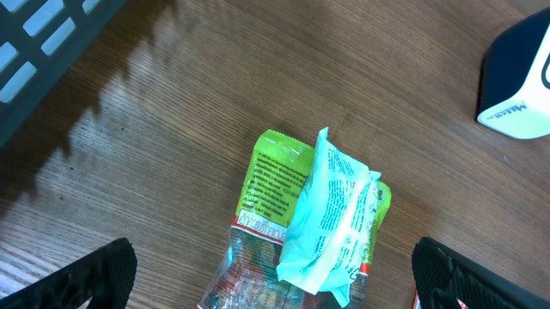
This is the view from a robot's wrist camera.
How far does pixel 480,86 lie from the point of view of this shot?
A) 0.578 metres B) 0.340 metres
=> B
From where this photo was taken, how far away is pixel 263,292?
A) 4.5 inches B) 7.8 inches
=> B
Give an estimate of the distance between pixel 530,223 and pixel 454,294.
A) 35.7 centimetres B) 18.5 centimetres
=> A
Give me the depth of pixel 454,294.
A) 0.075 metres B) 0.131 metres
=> A
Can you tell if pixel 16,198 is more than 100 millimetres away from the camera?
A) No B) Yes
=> B
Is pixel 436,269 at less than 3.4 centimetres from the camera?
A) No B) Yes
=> A
